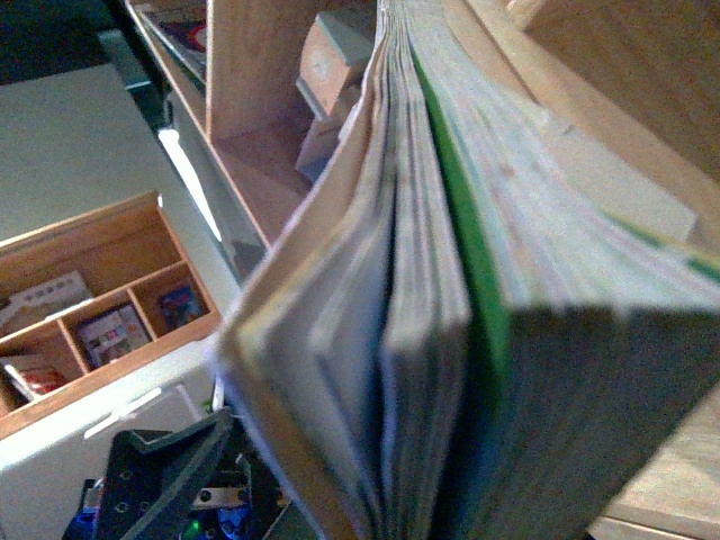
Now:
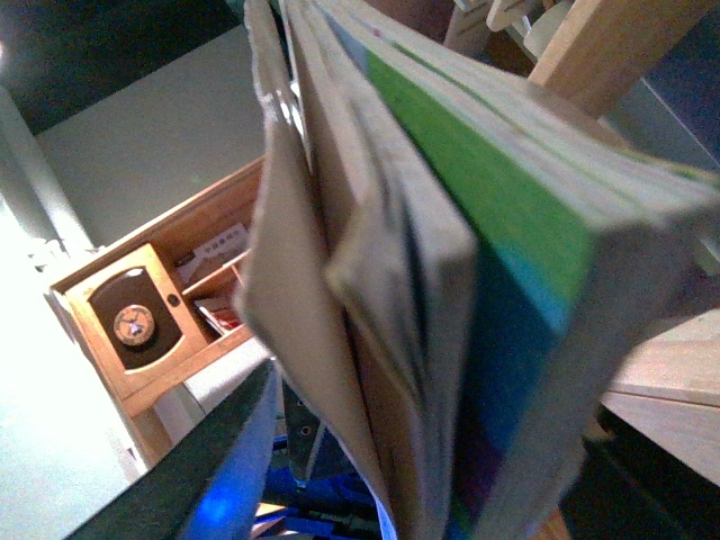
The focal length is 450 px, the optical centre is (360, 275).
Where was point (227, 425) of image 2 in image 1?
on the gripper
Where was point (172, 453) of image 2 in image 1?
on the gripper
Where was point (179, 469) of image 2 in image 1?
on the gripper
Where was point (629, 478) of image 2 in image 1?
on the gripper
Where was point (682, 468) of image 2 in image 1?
on the gripper
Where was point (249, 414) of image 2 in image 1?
on the gripper
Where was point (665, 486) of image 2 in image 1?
on the gripper
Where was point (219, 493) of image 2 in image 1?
on the gripper
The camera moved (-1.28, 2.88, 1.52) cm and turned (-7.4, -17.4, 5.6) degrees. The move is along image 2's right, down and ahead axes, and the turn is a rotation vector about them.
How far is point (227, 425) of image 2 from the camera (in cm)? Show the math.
Same point in image 1: it moves with the camera, so can't triangulate
Depth ≈ 7.7 cm
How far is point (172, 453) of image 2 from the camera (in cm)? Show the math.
Same point in image 1: it moves with the camera, so can't triangulate
Depth ≈ 7.0 cm
